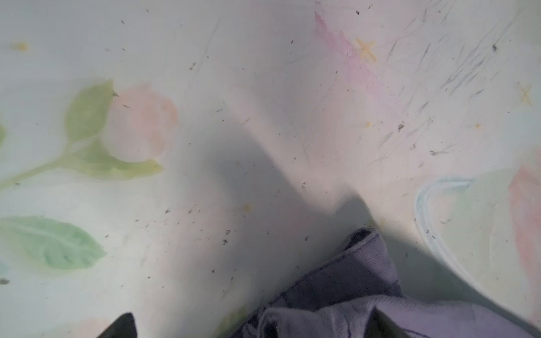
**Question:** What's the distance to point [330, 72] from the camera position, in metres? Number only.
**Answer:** 0.194

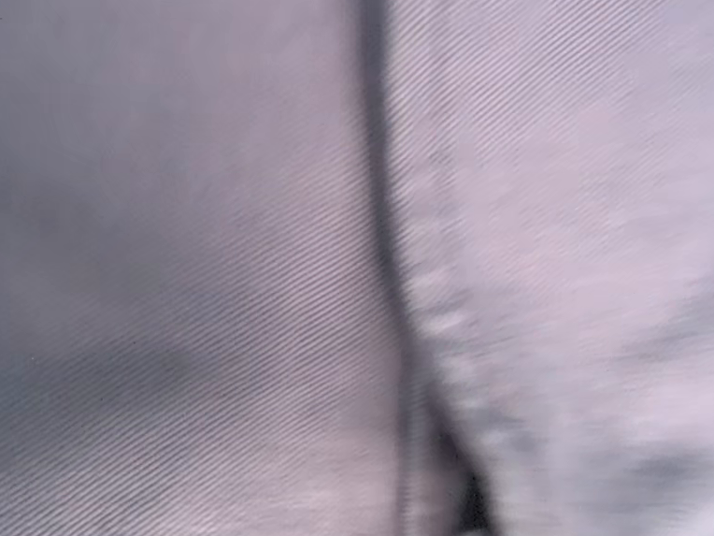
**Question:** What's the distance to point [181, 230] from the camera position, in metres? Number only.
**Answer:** 0.136

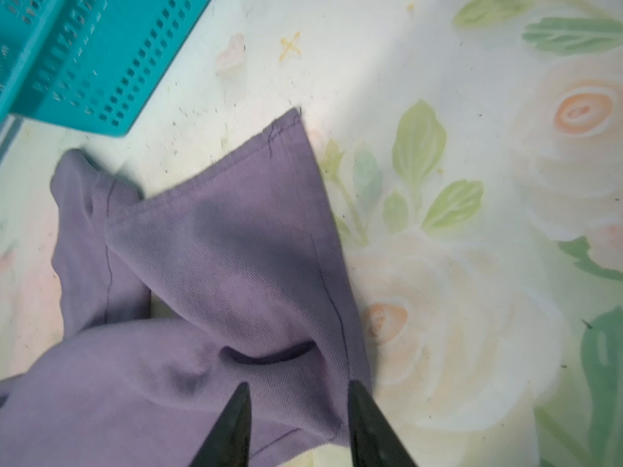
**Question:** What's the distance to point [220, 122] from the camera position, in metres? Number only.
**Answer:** 0.248

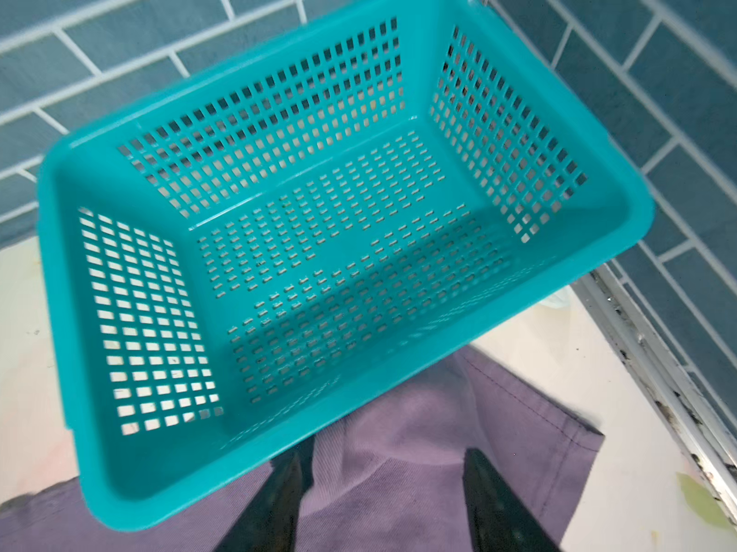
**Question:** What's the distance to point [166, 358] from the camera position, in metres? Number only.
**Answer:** 0.233

